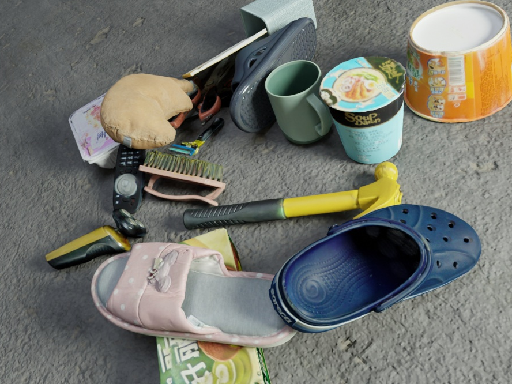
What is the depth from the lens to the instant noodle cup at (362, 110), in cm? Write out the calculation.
Edge pixels: (366, 56), (366, 164)
Real span across the line of sight ≈ 14.9 cm
Apparent span = 164 - 56 = 108 px
Focal length ≈ 530 px
Distance from the camera = focal length · real span / apparent span = 530 · 14.9 / 108 = 73.1 cm
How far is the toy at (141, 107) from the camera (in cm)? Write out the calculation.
Edge pixels: (100, 109), (191, 109)
Real span across the line of sight ≈ 15.6 cm
Apparent span = 191 - 100 = 91 px
Distance from the camera = focal length · real span / apparent span = 530 · 15.6 / 91 = 90.9 cm
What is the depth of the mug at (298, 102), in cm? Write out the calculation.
Edge pixels: (287, 62), (314, 142)
Real span across the line of sight ≈ 12.6 cm
Apparent span = √((314 - 287)² + (142 - 62)²) = 84 px
Distance from the camera = focal length · real span / apparent span = 530 · 12.6 / 84 = 79.5 cm
